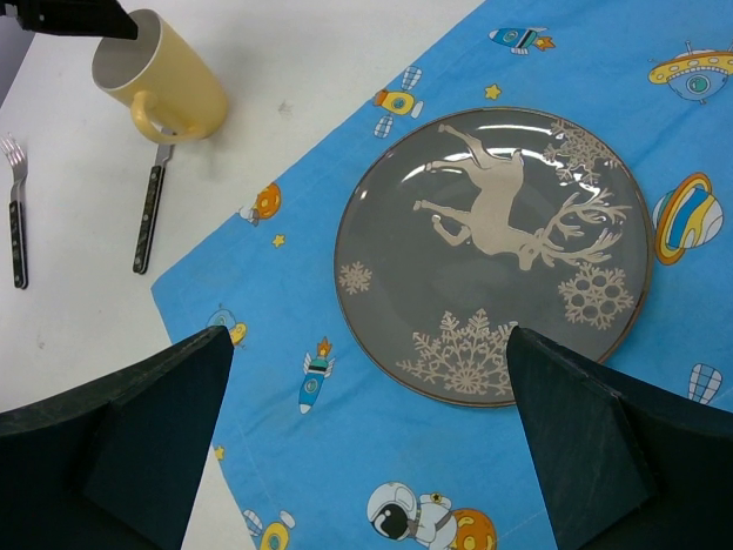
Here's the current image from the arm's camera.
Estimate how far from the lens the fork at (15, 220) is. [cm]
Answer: About 53.9 centimetres.
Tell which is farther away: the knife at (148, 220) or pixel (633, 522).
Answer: The knife at (148, 220).
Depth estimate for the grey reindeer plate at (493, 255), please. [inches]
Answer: About 12.7 inches.
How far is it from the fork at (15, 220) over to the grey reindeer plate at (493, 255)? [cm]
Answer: About 54.9 centimetres.
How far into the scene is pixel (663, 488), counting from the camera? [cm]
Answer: About 7.0 centimetres.
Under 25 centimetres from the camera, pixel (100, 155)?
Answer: No.
